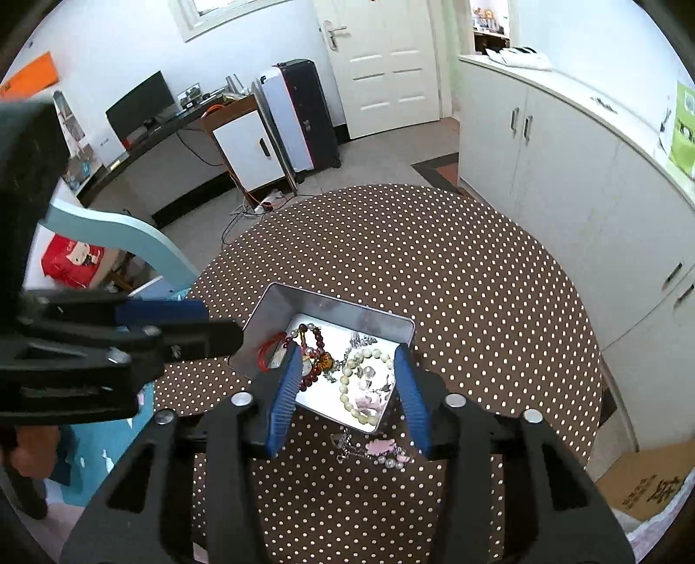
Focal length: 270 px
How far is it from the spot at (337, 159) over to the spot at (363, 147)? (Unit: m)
Looks like 0.300 meters.
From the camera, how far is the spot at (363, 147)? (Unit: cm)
It's 185.3 centimeters away.
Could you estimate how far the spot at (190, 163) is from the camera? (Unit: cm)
I'd estimate 172.9 centimeters.
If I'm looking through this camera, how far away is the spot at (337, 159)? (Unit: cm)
Close to 170.7 centimeters.
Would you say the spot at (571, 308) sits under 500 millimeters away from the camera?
Yep
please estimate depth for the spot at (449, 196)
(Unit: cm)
Close to 35.1 centimeters.
